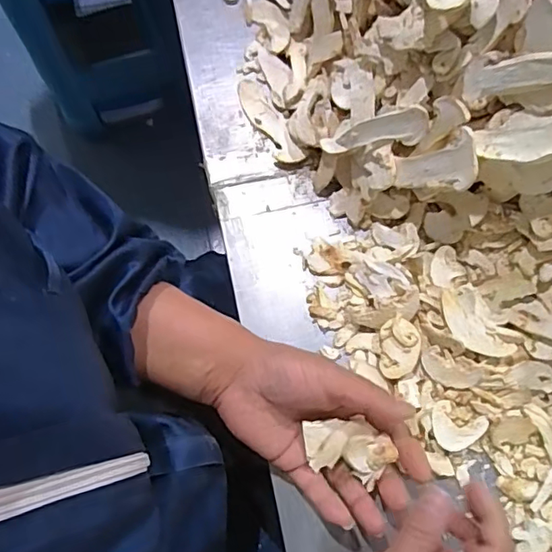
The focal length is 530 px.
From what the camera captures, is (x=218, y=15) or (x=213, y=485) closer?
(x=213, y=485)

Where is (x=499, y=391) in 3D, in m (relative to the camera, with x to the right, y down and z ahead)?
(0.175, 0.091, 0.397)

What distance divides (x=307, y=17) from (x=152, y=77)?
829 mm

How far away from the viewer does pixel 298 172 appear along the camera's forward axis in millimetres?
472

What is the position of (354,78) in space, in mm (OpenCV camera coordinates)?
(63, -155, 421)

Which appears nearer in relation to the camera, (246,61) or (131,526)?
(131,526)

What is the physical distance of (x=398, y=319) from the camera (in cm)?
40.7

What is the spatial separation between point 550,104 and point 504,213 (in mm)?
91

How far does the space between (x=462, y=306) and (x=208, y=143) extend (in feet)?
0.85

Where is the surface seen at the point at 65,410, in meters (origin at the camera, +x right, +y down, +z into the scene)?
(-0.096, 0.062, 0.248)

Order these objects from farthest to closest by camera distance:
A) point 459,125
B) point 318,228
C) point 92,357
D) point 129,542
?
point 318,228, point 459,125, point 92,357, point 129,542

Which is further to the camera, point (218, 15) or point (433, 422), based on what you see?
point (218, 15)

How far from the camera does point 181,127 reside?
134.2 cm

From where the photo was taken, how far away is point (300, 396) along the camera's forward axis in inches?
13.96

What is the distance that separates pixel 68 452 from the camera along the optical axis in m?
0.24

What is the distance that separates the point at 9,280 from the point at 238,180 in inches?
9.76

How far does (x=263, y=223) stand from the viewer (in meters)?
0.46

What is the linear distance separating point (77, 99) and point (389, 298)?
1079 mm

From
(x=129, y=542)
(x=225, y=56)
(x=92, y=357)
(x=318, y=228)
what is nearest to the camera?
(x=129, y=542)

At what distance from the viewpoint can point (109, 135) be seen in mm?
1353

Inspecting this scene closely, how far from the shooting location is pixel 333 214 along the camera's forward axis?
0.46 m

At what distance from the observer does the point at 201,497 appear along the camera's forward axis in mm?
369

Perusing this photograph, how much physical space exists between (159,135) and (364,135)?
1051mm
